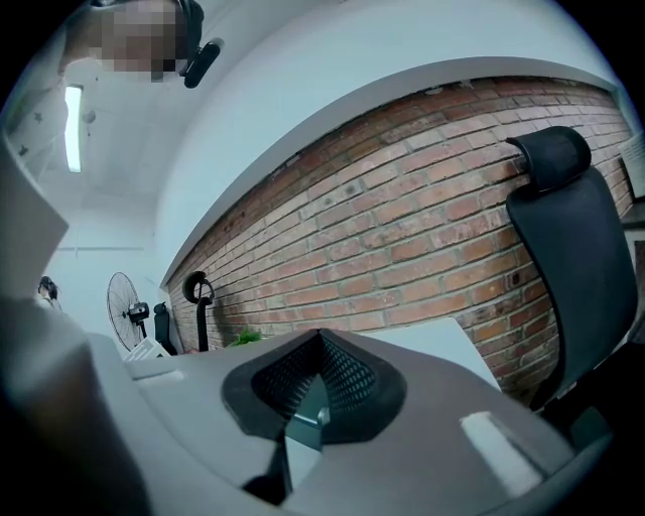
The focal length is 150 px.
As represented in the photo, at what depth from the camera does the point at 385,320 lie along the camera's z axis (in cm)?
41.2

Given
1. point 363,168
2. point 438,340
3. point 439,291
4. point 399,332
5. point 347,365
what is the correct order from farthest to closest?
point 363,168, point 399,332, point 439,291, point 438,340, point 347,365

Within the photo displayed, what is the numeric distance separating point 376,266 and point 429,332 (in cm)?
22.8

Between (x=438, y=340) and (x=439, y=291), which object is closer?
(x=438, y=340)

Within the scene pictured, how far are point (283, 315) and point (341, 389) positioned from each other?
56.5 cm

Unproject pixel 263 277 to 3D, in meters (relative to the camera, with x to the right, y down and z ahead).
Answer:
(-0.260, 0.095, 0.635)

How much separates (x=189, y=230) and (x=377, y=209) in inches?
41.03

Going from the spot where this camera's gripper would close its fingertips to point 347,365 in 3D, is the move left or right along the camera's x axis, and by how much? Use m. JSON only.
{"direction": "right", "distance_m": 0.020}

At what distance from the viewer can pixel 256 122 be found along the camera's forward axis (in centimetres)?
46.6

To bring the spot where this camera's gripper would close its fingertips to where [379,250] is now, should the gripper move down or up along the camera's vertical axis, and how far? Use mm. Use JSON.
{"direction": "up", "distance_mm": 69}

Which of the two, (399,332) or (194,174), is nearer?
(399,332)

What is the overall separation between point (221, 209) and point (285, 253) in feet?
1.451

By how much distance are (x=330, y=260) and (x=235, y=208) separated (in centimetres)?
61.4

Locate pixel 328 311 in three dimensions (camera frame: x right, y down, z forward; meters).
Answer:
(0.016, 0.189, 0.497)

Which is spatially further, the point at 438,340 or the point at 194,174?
the point at 194,174

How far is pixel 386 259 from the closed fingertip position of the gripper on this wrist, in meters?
0.359

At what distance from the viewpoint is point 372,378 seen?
57mm

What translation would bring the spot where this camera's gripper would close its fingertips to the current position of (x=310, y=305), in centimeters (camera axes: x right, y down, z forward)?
(-3.7, 12.5, 42.0)

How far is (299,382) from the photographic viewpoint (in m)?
0.080

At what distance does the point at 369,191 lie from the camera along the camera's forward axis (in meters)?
0.428

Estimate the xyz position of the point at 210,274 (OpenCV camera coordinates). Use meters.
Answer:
(-0.766, 0.127, 0.890)

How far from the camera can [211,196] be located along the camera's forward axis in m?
0.615

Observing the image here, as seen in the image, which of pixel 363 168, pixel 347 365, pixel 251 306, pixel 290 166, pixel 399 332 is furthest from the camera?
pixel 251 306

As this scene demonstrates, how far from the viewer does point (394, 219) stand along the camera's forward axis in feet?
1.306

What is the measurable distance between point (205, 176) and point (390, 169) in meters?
0.917

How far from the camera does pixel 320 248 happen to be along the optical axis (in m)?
0.506

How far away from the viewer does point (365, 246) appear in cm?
43.8
